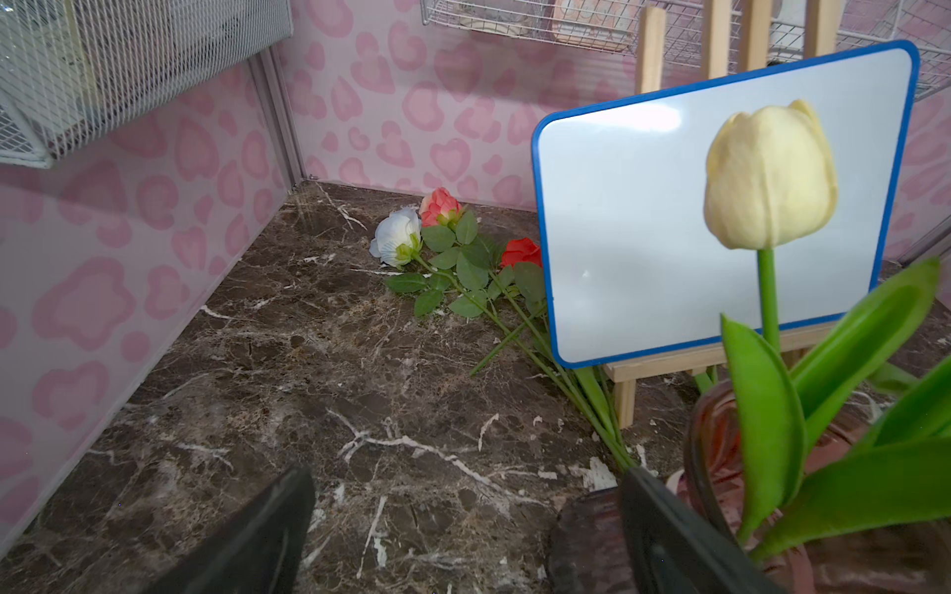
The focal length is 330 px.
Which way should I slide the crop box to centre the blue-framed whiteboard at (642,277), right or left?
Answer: right
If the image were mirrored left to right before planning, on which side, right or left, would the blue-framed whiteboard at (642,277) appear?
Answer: left
